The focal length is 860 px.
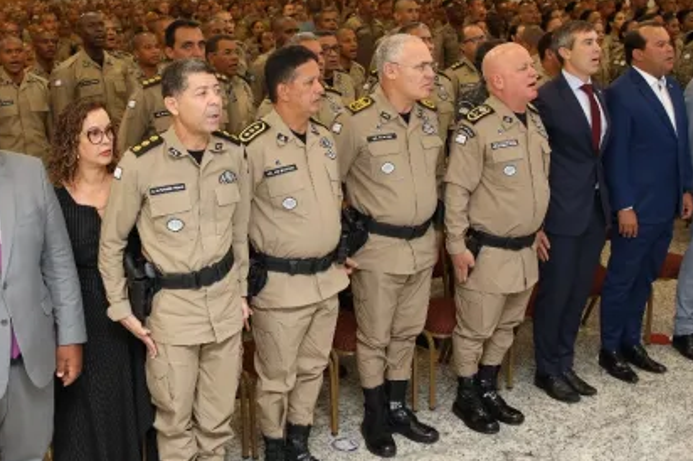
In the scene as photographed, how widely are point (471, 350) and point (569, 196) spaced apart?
2.71ft

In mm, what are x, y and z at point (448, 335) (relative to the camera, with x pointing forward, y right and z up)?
(4043, 454, -480)

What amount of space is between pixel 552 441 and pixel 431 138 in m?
1.42

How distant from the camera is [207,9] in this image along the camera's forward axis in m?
15.0

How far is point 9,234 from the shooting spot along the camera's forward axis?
2508 mm

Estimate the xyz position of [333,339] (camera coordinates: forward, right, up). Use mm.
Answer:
(3789, -63, -474)

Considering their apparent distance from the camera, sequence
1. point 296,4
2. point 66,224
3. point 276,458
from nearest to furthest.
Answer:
point 66,224 < point 276,458 < point 296,4

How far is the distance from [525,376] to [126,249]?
7.92ft

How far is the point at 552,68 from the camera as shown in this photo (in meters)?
5.22

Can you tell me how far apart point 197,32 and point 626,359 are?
3.12 meters

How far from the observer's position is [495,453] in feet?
12.3

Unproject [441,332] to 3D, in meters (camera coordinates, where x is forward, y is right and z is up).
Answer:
(4.03, 0.42, -0.46)

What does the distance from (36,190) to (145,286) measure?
1.63ft

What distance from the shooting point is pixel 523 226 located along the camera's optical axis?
377 cm

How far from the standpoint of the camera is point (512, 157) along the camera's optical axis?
3.72m

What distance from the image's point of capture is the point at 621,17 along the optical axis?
33.7 feet

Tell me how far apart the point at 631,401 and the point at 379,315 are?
1.43 metres

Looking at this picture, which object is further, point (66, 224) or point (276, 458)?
point (276, 458)

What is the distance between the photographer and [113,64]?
6817 mm

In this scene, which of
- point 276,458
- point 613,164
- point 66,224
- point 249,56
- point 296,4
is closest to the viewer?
point 66,224

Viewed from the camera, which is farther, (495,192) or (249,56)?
(249,56)

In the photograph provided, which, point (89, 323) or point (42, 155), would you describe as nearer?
point (89, 323)

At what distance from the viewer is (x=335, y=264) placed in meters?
3.33
